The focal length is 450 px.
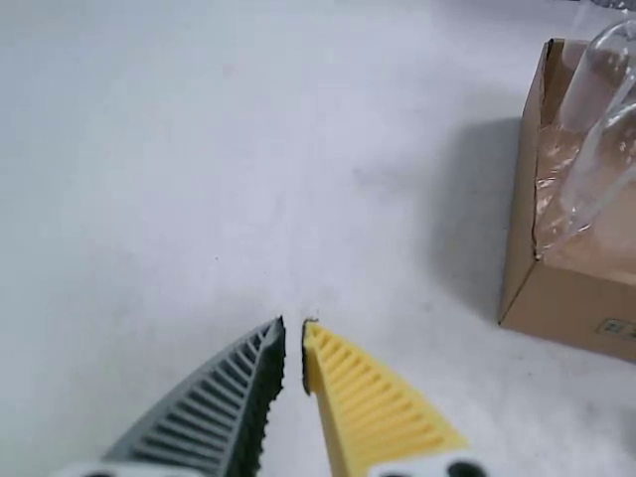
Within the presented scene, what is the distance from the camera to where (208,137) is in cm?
26.4

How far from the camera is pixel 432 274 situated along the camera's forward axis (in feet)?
0.675

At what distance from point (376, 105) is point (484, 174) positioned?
7.9cm

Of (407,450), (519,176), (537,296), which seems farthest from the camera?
(519,176)

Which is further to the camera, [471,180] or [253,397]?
[471,180]

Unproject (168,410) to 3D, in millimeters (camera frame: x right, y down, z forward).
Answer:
(-29, 33, 88)

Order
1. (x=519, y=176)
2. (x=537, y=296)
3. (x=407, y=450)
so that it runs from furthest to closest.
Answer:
(x=519, y=176) > (x=537, y=296) > (x=407, y=450)

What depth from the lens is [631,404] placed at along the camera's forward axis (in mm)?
170

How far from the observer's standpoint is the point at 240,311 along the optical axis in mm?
198

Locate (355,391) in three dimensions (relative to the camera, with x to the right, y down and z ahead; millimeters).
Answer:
(8, 34, 99)

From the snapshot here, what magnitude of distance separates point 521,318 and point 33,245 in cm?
22.7

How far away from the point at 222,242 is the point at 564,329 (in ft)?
0.503

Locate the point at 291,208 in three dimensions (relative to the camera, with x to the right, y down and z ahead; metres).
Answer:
(-0.014, -0.016, 0.231)

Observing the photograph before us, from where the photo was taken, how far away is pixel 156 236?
8.80 inches

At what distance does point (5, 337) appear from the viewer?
0.640 ft

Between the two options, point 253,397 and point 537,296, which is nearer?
point 253,397

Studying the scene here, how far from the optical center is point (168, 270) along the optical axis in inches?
8.34

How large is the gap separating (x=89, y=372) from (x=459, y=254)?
169 millimetres

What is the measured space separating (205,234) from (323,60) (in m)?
0.155

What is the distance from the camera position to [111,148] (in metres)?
0.261

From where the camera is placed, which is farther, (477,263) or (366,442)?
(477,263)

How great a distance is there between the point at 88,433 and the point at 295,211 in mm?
130

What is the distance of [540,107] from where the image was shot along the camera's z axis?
0.663 ft
